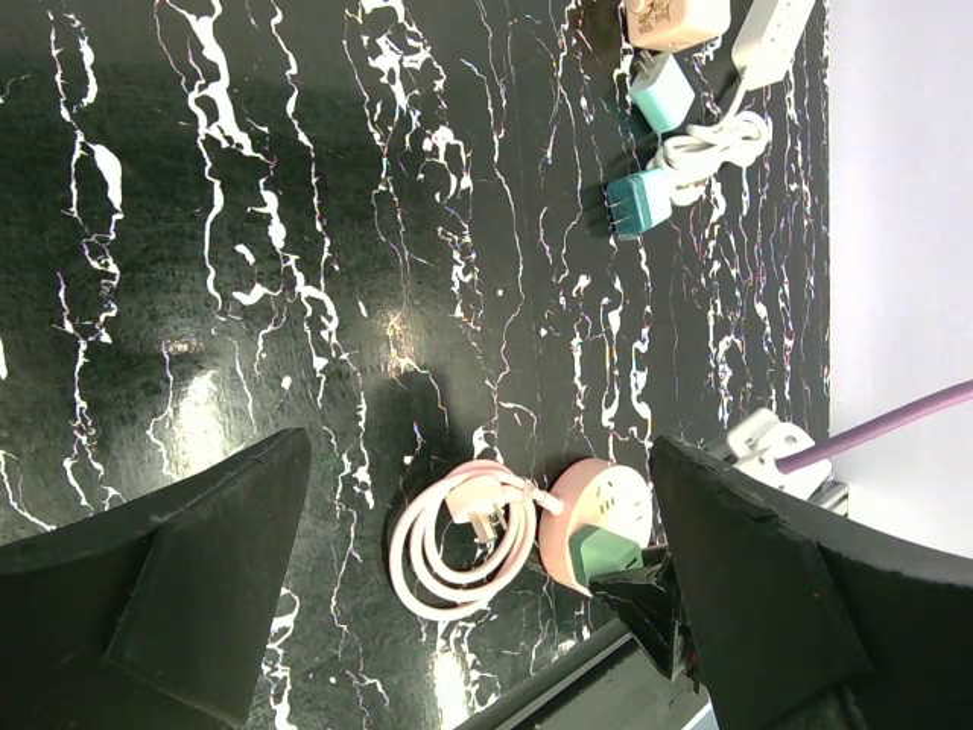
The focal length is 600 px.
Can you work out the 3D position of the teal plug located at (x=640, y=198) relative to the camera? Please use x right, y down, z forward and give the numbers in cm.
(11.4, -12.9, 44.3)
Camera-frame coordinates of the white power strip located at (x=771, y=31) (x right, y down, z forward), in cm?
(26.3, -31.5, 54.4)
